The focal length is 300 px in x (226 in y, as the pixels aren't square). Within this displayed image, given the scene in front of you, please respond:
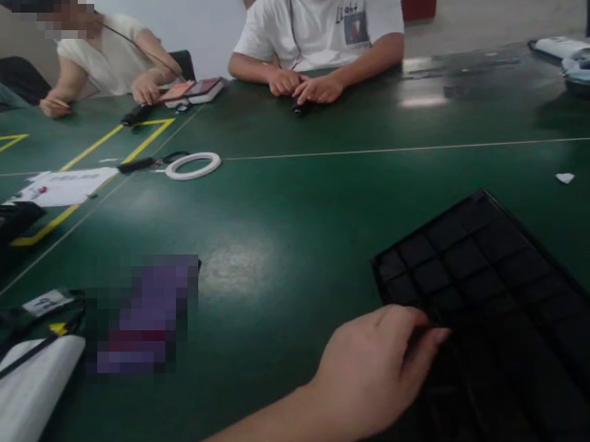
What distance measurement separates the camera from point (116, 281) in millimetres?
448

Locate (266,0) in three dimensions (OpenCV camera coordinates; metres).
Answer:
(-0.088, -0.914, 0.857)

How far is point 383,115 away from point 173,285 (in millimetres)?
583

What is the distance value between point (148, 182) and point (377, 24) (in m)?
0.867

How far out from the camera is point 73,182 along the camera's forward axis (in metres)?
0.719

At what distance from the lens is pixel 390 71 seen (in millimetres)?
788

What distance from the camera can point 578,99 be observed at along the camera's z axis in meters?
0.500

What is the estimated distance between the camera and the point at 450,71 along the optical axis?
71.9 centimetres

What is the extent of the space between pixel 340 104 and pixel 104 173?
583mm

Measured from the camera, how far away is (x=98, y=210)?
1.977 ft

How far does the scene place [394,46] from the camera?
2.594 feet

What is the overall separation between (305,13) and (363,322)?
115.1 centimetres

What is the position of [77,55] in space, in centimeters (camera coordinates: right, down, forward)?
(-90.4, -92.4, 126.1)

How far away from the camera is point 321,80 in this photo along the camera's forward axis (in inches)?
27.63

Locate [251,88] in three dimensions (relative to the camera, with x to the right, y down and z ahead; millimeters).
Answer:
(-139, -577, 947)

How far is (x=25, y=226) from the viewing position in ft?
1.857
